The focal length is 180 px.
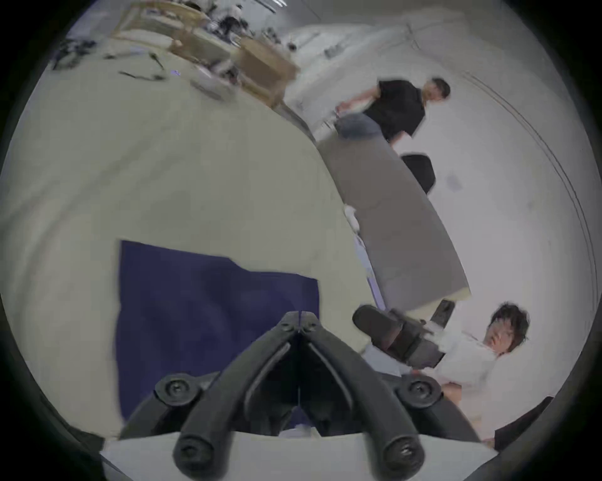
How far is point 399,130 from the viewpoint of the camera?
106.0cm

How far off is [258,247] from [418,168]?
1.613m

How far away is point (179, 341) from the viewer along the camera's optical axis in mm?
152

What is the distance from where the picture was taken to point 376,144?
81.3cm

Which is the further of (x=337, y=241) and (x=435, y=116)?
(x=435, y=116)

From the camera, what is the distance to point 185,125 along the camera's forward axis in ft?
0.964

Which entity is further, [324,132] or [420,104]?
[324,132]

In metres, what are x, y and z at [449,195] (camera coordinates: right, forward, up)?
(1.687, 1.535, 0.518)

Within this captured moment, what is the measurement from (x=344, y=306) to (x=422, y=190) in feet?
2.036

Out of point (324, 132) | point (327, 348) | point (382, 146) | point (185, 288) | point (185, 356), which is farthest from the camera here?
point (324, 132)

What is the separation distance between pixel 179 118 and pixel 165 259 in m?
0.342

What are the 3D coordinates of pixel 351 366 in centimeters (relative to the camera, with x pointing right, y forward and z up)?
(2.1, 6.1, -5.2)

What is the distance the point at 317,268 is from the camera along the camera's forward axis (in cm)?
44.5

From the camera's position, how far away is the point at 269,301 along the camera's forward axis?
28.2 cm

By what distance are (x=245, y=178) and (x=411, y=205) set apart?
26.71 inches

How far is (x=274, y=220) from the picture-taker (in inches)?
15.82

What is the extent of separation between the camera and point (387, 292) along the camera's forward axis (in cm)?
69.6

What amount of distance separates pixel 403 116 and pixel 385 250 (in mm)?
1086

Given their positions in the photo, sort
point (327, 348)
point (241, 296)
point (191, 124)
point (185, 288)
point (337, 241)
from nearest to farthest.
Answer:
point (327, 348)
point (185, 288)
point (241, 296)
point (191, 124)
point (337, 241)

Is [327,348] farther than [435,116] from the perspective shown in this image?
No

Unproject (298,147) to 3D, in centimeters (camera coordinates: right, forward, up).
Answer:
(-1.5, 79.5, 45.9)

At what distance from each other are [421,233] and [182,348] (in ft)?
2.689

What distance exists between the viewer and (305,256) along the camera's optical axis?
0.431 meters
